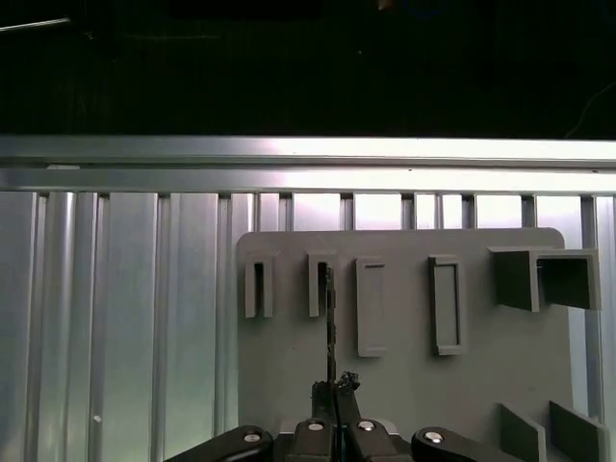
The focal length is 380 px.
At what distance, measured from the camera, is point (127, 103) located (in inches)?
40.52

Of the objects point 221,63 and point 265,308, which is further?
point 221,63

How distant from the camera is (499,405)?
23.3 centimetres

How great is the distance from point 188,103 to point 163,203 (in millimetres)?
881

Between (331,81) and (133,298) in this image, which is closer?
(133,298)

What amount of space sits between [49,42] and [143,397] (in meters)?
1.19

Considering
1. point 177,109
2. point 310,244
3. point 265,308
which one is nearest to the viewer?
point 265,308

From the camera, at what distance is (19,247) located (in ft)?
0.79

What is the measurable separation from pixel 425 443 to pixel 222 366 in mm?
161

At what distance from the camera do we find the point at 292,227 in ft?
0.81

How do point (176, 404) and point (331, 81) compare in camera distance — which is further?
point (331, 81)

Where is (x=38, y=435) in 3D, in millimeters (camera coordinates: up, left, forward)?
(-125, 169, 237)

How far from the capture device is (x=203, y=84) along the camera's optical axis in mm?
1031

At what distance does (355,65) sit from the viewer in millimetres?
1040

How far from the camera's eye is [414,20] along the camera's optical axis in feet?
3.45

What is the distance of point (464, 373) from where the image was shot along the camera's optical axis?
0.23 meters

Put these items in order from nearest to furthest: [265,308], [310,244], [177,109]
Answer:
[265,308] → [310,244] → [177,109]

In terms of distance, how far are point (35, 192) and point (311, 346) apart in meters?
0.20

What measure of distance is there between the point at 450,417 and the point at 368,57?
1.01 metres

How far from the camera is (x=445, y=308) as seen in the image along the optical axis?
22.7cm

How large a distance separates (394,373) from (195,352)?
12.4 centimetres

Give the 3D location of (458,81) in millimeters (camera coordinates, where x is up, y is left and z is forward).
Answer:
(426, -417, 1040)

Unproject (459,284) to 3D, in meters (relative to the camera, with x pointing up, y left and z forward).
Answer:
(-0.029, -0.091, 0.226)
